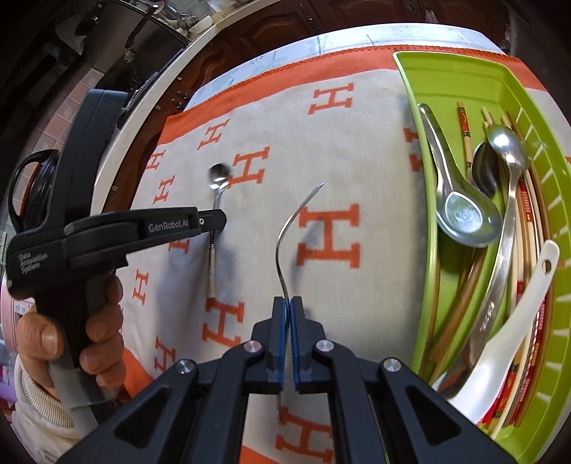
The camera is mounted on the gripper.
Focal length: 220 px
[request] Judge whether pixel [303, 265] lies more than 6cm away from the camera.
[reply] Yes.
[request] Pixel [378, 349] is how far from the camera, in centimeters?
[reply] Around 11.3cm.
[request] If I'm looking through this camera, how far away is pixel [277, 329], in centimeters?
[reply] Around 9.0cm.
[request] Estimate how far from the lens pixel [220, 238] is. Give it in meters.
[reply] Around 0.199m.
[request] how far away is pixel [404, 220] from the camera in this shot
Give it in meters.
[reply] Around 0.127m.
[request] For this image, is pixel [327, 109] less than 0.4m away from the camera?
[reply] Yes.
